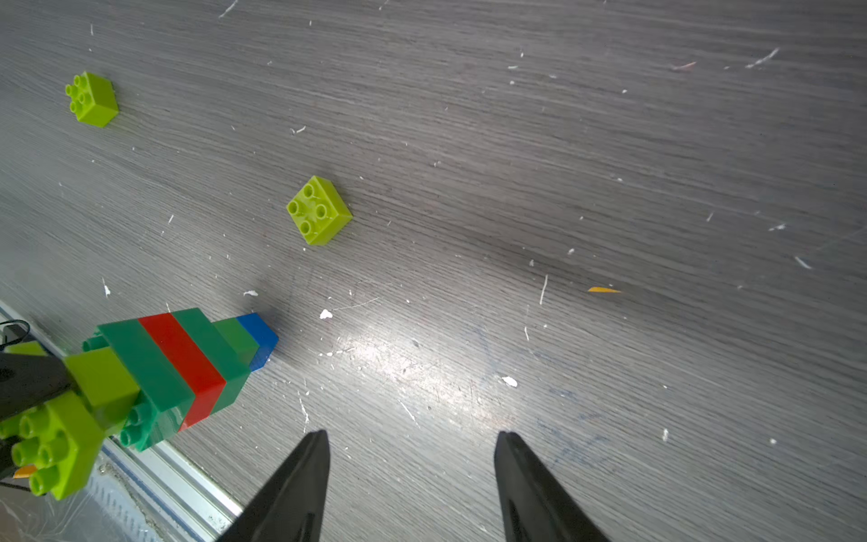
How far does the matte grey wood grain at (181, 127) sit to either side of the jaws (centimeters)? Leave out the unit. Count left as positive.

22.2

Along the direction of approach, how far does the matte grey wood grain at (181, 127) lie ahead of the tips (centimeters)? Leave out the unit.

24.3

